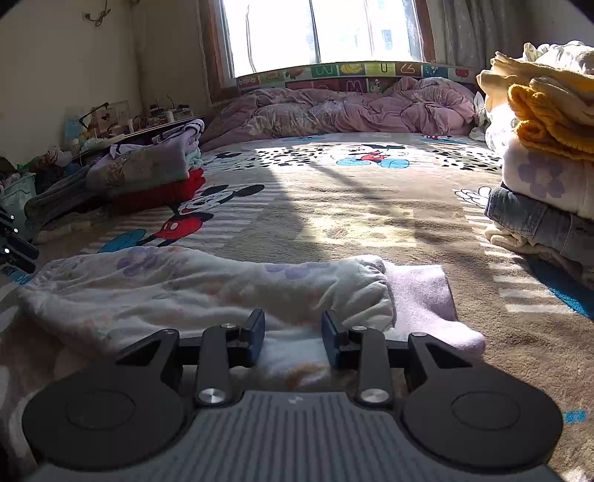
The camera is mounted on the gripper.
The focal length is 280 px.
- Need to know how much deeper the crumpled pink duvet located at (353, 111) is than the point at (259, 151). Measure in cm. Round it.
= 26
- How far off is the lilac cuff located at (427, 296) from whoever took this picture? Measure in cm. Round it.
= 17
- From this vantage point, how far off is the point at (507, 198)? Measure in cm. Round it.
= 23
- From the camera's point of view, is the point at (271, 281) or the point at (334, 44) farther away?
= point at (334, 44)
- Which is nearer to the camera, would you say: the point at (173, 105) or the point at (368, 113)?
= point at (368, 113)
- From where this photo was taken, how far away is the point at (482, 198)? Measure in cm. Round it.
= 39
